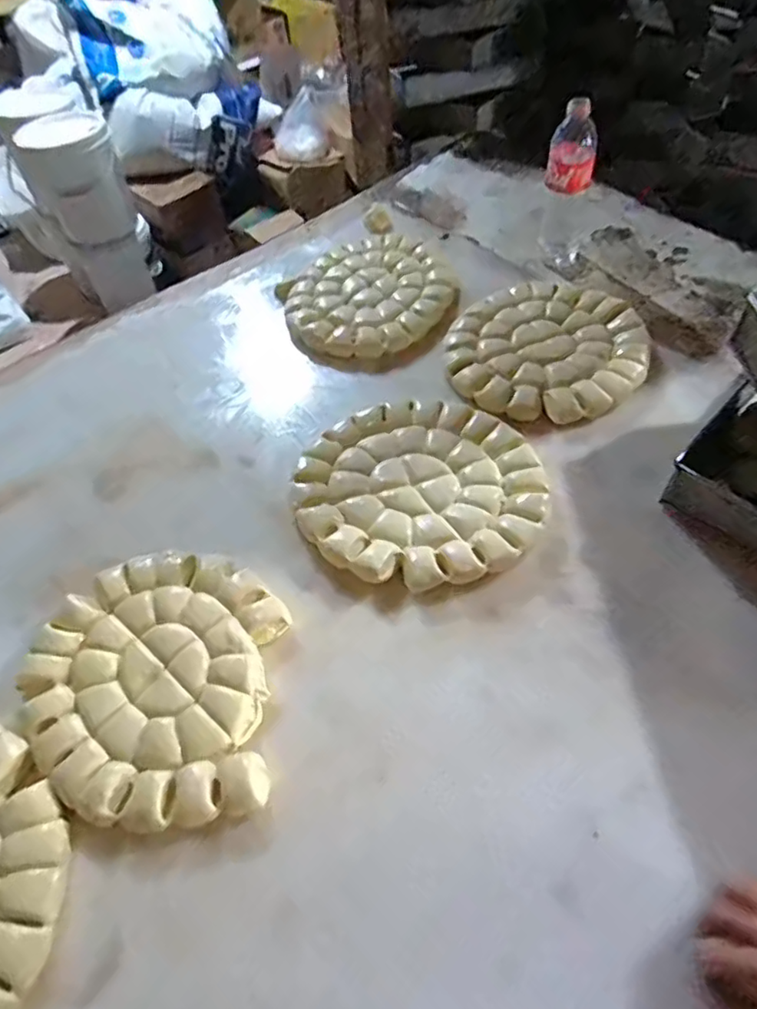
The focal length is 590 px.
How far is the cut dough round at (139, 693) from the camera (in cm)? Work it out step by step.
Endpoints: (154, 554), (154, 832)
Actual size ≈ 27.7 cm
Size in the image = 832 − 554 = 278 px
Depth = focal length × actual size ÷ size in the image = 590 × 27.7 ÷ 278 = 58.8 cm
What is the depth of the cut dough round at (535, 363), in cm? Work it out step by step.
Endpoints: (444, 354), (651, 354)
Actual size ≈ 28.8 cm
Size in the image = 651 − 444 = 207 px
Depth = focal length × actual size ÷ size in the image = 590 × 28.8 ÷ 207 = 82.1 cm
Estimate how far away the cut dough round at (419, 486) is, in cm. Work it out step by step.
Endpoints: (291, 494), (550, 494)
Actual size ≈ 30.7 cm
Size in the image = 550 − 291 = 259 px
Depth = focal length × actual size ÷ size in the image = 590 × 30.7 ÷ 259 = 69.9 cm
